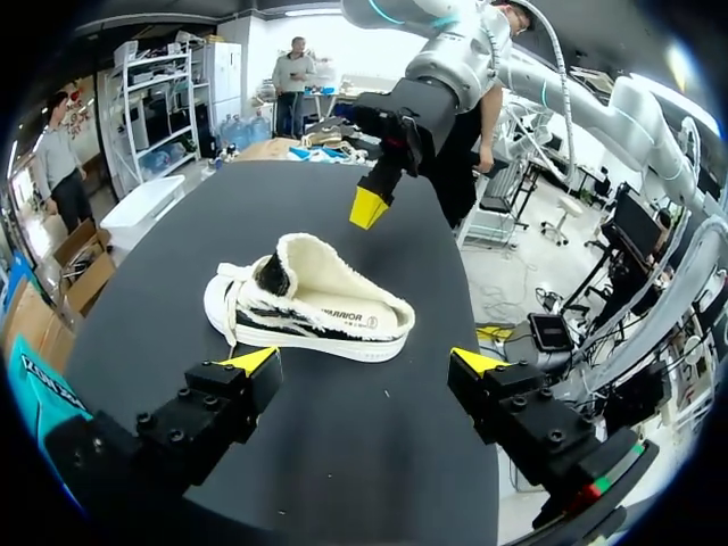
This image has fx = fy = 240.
Along the camera's viewing axis, the spot at x=302, y=200 is 511 mm out.
The Euclidean distance from the spot at x=502, y=224 to the spot at x=402, y=83 measures 1751 mm.
The direct distance between the spot at x=385, y=416 and the spot at x=433, y=296 works out to 193 mm.
Behind the spot at x=433, y=296, at a greater camera distance, sits the spot at x=175, y=154, by 1797 mm.
The depth of the spot at x=385, y=416 is 220 mm.
Of the spot at x=502, y=224 and the spot at x=402, y=83, the more distant from the viewpoint is the spot at x=502, y=224.
The camera sees the spot at x=267, y=314 at a depth of 230 mm.
The distance from the spot at x=302, y=200 to the spot at x=175, y=154 is 3167 mm.
